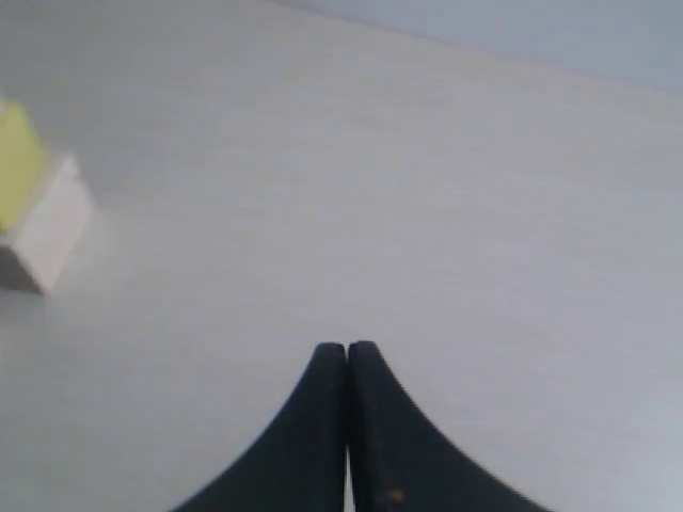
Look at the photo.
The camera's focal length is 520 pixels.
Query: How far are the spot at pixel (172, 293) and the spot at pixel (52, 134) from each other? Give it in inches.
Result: 8.1 inches
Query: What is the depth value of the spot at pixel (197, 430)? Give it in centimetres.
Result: 39.2 centimetres
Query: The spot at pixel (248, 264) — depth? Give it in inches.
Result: 18.3 inches
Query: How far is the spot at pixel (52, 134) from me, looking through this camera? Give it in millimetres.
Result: 503 millimetres
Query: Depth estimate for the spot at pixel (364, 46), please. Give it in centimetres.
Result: 62.9 centimetres
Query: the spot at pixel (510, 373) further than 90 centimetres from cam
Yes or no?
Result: No
